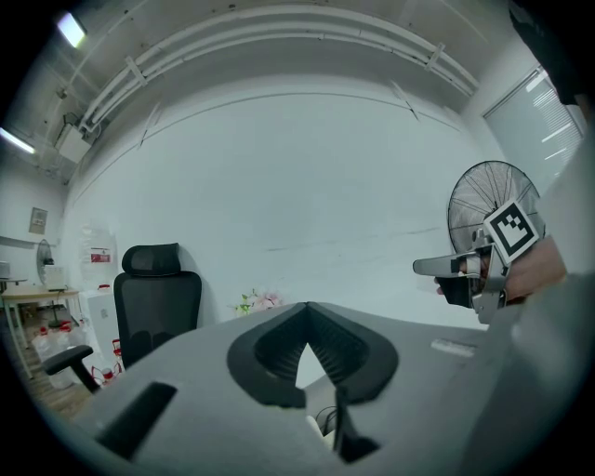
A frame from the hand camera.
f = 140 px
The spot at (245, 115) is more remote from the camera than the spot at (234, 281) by one hundred twenty-three millimetres.
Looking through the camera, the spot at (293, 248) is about six hundred nineteen millimetres away.
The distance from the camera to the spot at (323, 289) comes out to five hundred ninety-nine millimetres.
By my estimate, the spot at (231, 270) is six hundred two millimetres from the camera.
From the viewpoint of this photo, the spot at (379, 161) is six hundred ninety-one millimetres away.
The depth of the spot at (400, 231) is six hundred forty-two millimetres.
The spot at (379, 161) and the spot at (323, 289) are seven hundred sixty-six millimetres apart.
